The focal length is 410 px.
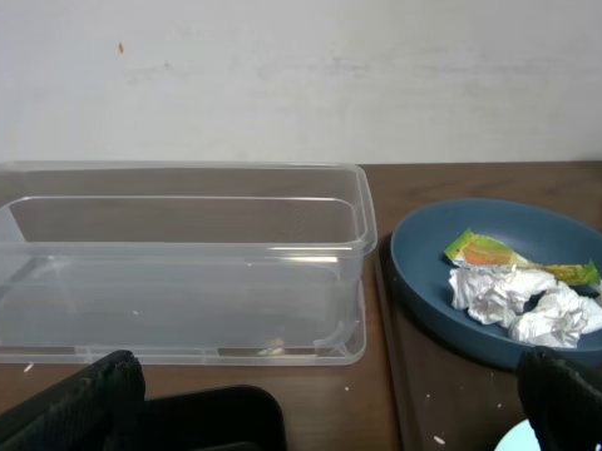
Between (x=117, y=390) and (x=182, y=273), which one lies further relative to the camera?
(x=182, y=273)

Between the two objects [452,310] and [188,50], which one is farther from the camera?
[188,50]

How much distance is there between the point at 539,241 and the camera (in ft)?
1.256

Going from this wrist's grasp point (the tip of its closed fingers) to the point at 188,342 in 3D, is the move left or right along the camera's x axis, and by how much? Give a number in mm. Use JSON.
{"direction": "left", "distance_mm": 88}

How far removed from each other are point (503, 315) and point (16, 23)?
25.52 inches

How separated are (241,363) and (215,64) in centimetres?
41.9

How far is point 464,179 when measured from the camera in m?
0.570

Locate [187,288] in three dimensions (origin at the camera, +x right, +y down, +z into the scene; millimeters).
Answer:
(-74, 42, 273)

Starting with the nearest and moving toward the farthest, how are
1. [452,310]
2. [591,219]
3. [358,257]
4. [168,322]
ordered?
[358,257] → [168,322] → [452,310] → [591,219]

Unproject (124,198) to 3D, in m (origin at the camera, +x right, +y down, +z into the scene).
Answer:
(-0.160, -0.025, 0.381)

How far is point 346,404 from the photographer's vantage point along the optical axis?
0.879 feet

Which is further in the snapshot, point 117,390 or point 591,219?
point 591,219

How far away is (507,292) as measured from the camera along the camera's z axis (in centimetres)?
30.5

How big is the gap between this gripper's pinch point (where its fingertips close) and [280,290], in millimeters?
175

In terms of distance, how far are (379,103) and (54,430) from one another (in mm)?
575

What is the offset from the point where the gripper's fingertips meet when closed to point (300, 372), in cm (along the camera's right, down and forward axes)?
(-0.6, 7.1, 19.6)

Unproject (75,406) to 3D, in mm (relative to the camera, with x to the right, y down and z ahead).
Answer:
(-40, 33, 75)

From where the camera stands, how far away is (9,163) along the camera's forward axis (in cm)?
37.3

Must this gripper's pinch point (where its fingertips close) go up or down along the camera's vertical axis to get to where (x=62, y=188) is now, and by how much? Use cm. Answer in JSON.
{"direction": "up", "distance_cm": 6.7}

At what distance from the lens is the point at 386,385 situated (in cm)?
27.9

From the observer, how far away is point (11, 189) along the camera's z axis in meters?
0.372

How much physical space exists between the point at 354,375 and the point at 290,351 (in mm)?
50

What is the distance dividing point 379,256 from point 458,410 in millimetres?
176

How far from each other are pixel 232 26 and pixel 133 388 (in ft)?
1.752

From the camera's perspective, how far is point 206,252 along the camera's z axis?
0.832 ft

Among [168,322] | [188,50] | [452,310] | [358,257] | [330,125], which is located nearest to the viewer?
[358,257]

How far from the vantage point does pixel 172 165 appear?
36.3cm
